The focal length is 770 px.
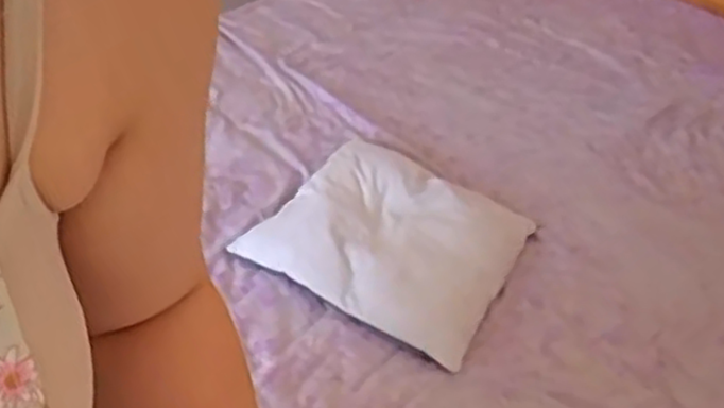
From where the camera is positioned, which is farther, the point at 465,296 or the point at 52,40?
the point at 465,296

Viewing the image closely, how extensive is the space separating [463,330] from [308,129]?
1.986 ft

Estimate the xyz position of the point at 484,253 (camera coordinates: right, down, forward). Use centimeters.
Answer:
(18.7, 7.5, 118.3)

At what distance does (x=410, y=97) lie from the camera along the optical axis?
1703mm

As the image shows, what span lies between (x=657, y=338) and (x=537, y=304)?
18.3cm

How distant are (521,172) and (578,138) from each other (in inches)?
7.98

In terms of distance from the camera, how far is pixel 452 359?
3.490ft

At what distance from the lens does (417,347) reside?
3.514 ft

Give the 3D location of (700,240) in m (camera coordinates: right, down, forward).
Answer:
(0.615, 0.067, 1.408)

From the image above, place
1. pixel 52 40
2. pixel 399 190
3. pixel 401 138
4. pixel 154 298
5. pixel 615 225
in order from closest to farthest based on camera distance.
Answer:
pixel 52 40, pixel 154 298, pixel 399 190, pixel 615 225, pixel 401 138

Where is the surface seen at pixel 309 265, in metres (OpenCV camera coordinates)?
(-0.077, 0.090, 1.139)

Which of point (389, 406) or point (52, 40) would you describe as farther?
point (389, 406)

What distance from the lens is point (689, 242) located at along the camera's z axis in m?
1.390

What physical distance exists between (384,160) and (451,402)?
1.524 feet

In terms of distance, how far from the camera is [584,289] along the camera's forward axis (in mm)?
1230

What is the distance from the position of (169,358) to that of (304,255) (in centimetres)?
78.3

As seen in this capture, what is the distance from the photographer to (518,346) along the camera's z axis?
1.113 m

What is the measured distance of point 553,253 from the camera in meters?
1.300

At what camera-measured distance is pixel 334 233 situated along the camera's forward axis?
3.845 feet

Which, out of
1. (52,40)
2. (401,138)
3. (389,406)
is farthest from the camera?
(401,138)

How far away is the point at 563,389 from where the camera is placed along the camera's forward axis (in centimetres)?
105.3

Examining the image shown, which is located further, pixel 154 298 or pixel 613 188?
pixel 613 188

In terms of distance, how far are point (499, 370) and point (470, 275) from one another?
151 millimetres
